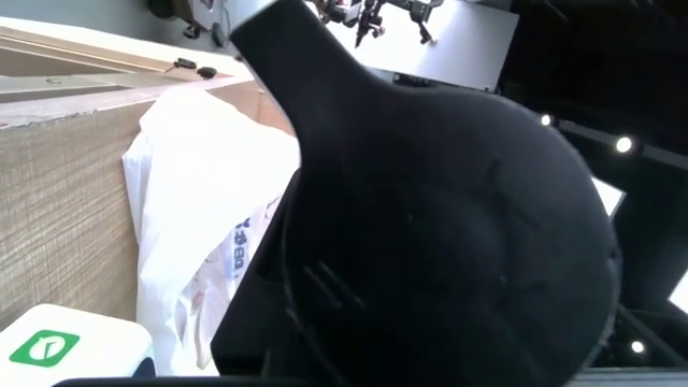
Q1. Distance of the spot at (176, 195) from the lens? Give it in cm. Use a full sentence.
A1. The distance from the camera to the spot at (176, 195) is 22.9 cm.

Q2. For the log: distance between the spot at (186, 202) and the spot at (229, 92)? Give it in cm. Use a full sentence.
A2. The distance from the spot at (186, 202) to the spot at (229, 92) is 30.2 cm.

Q3. How far does the camera sit from the spot at (73, 324)? Give it in cm. Use a full sentence.
A3. The distance between the lens and the spot at (73, 324) is 16.1 cm.

Q4. Quick one: depth of the spot at (186, 202)? Give it in cm. Use a full sentence.
A4. In camera coordinates, the spot at (186, 202) has a depth of 22.6 cm.

